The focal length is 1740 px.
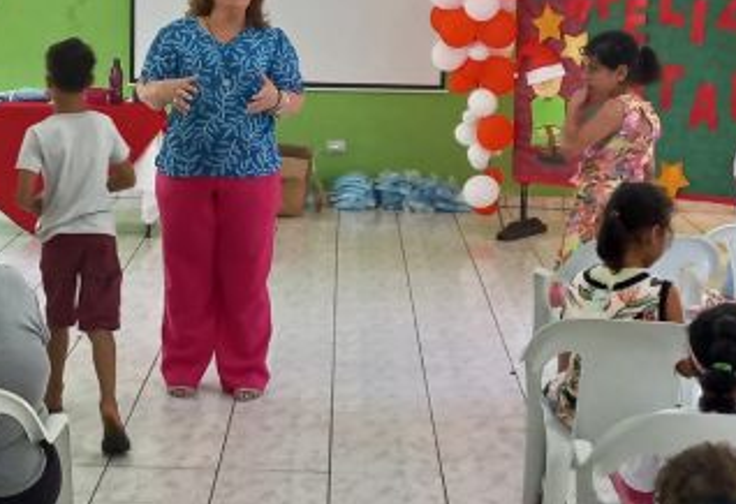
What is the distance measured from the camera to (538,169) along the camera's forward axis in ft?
32.4

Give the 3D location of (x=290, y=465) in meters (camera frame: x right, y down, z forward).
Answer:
(-0.24, 0.66, 5.36)

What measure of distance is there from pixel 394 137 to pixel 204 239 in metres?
4.53

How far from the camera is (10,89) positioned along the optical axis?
1027cm

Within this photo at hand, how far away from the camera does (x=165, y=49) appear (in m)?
5.88

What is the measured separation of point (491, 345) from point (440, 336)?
240mm

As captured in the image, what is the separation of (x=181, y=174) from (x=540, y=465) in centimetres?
190

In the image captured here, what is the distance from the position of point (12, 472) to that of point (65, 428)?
285 mm

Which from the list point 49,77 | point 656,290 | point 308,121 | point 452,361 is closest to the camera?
point 656,290

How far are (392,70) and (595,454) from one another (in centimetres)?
705

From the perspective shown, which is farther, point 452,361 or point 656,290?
point 452,361

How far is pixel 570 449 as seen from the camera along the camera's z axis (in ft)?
13.7

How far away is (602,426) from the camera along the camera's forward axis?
4.21 m

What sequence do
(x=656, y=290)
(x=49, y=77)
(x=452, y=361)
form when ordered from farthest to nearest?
(x=452, y=361) → (x=49, y=77) → (x=656, y=290)

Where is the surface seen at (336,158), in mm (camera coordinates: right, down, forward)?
(-187, -561, 10417)

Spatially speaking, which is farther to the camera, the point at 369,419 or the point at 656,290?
the point at 369,419

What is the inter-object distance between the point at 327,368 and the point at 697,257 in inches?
69.2

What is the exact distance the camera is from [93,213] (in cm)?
536

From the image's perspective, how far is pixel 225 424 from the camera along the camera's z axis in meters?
5.77

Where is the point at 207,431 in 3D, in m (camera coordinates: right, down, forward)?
(-0.53, 0.59, 5.68)

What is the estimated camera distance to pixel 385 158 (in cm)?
1043

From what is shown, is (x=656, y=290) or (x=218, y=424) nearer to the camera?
(x=656, y=290)

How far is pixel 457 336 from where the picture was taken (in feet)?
23.4
